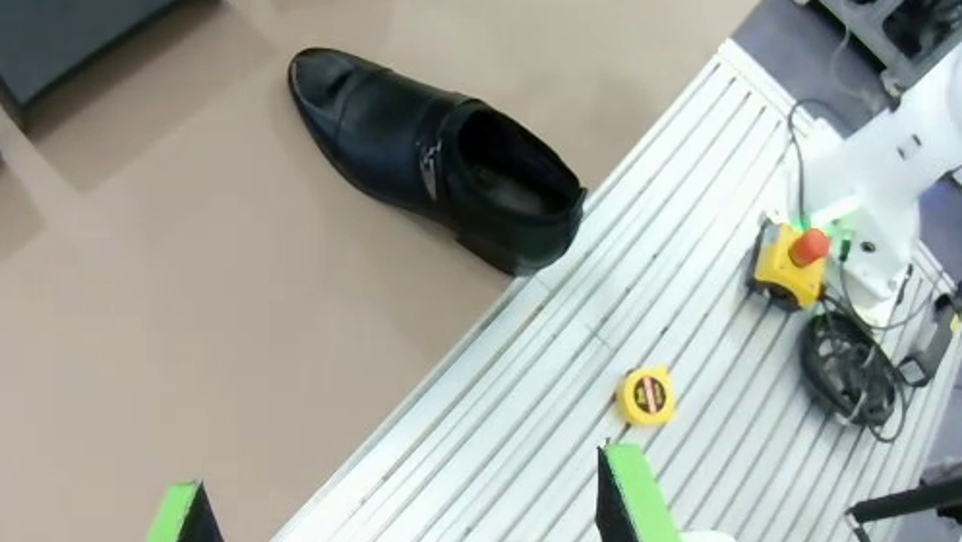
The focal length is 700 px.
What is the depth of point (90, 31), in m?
0.498
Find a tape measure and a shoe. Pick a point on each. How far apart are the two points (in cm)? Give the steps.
Tape measure: at (645, 393), depth ≈ 69.1 cm
Shoe: at (428, 151), depth ≈ 50.7 cm
Gap in the image plane ≈ 31.5 cm
Depth gap = 69.1 - 50.7 = 18.4 cm
Distance = sqrt(gap in the image plane^2 + depth gap^2) = sqrt(31.5^2 + 18.4^2) = 36.5 cm
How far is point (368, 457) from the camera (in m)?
0.638
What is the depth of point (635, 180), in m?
0.796
